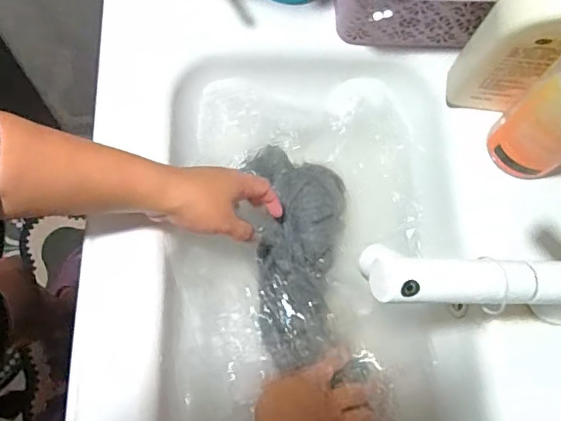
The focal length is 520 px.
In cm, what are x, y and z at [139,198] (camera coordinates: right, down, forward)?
(-10.8, -0.9, 38.6)

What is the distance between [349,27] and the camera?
0.520 m

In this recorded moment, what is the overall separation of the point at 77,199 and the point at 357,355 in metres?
0.329

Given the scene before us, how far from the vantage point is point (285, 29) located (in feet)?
1.796

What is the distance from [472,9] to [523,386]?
0.349m

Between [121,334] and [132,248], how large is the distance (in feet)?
0.243

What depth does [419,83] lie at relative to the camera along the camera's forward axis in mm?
565

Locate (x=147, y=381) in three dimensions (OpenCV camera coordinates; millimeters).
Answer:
(-114, 144, 440)

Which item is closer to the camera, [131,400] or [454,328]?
[131,400]

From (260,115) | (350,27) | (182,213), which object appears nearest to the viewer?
(182,213)

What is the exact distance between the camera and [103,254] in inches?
17.77

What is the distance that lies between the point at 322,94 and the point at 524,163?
21.3 centimetres

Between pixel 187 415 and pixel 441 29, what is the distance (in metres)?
0.453

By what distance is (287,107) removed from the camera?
0.579m

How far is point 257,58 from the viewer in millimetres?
550

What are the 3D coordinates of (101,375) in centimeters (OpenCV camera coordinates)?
(-15.0, 13.7, 42.7)

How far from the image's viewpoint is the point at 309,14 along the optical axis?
1.800ft

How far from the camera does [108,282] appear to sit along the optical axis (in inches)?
17.60

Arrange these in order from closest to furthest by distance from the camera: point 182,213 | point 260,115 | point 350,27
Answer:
1. point 182,213
2. point 350,27
3. point 260,115

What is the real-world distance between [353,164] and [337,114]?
59 mm

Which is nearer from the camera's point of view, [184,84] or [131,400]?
[131,400]

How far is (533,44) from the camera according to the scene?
1.418 feet

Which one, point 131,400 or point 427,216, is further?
point 427,216
